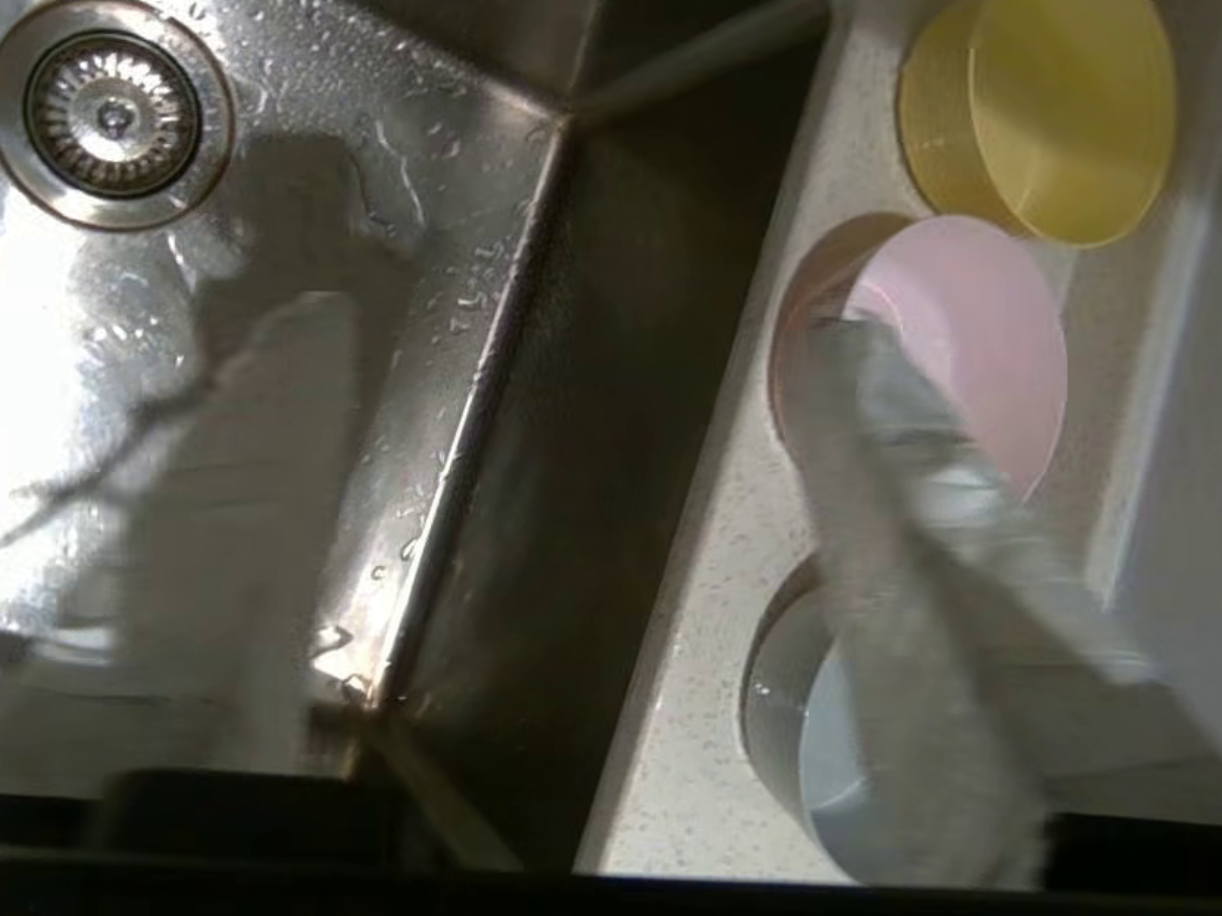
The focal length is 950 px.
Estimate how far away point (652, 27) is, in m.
0.470
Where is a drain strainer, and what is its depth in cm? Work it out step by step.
Pixel: (103, 86)
Edge pixels: (49, 206), (165, 18)
Size in the image = sqrt((165 - 49)^2 + (206 - 18)^2) = 221 px
Physical size: about 11.7 cm
Distance = focal length * physical size / size in the image = 950 * 11.7 / 221 = 50.3 cm
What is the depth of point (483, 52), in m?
0.546
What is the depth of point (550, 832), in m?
0.391
